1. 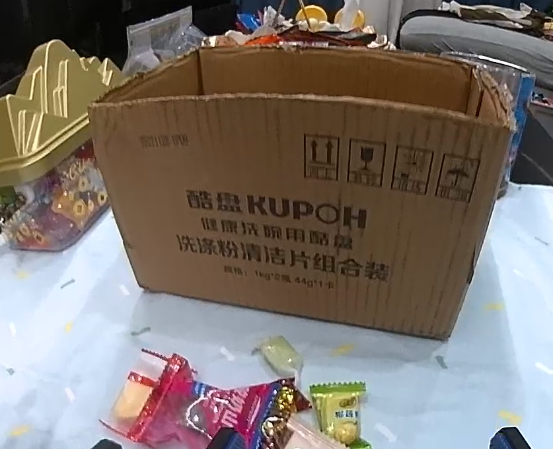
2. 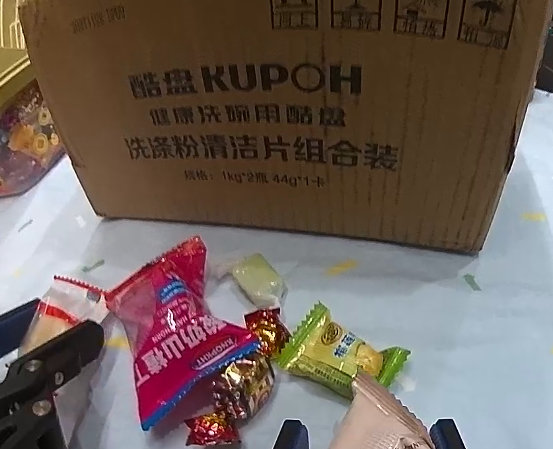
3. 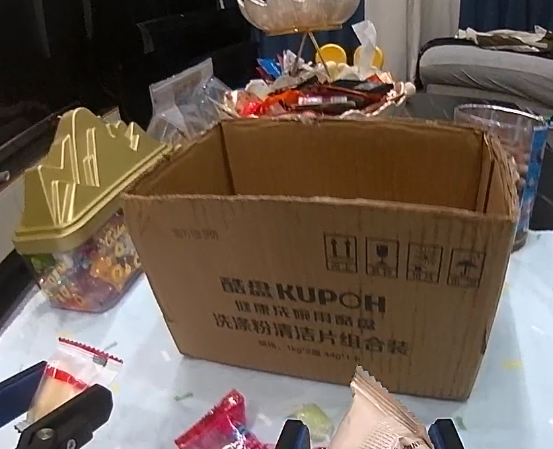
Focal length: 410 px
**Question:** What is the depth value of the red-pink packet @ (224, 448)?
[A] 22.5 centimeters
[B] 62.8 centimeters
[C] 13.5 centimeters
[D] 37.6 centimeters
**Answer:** A

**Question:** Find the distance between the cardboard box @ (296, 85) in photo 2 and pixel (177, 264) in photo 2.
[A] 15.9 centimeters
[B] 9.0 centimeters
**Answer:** B

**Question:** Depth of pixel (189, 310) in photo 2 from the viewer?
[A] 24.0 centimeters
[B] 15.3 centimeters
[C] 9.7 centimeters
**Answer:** B

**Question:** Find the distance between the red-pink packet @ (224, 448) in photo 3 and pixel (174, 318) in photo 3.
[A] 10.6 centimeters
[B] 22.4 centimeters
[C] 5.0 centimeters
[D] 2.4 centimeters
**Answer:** A

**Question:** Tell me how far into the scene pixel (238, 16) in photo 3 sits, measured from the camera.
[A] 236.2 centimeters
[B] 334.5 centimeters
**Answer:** A

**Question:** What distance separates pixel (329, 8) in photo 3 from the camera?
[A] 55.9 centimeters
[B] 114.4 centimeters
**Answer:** A

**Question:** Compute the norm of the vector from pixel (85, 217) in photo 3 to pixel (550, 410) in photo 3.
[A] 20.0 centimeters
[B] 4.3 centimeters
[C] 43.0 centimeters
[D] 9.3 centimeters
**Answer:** C

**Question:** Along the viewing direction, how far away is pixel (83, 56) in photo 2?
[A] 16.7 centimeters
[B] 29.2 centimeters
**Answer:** A

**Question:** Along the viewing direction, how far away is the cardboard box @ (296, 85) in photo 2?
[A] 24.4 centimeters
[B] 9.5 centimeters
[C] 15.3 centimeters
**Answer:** C

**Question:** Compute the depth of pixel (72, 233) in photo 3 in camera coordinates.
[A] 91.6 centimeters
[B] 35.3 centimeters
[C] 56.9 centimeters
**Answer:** B

